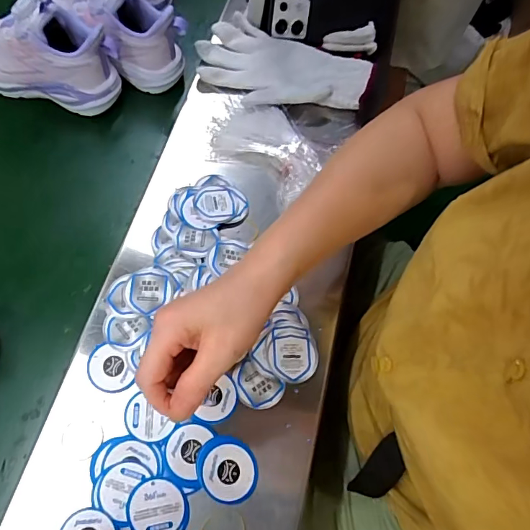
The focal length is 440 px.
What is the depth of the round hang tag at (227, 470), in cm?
37.4
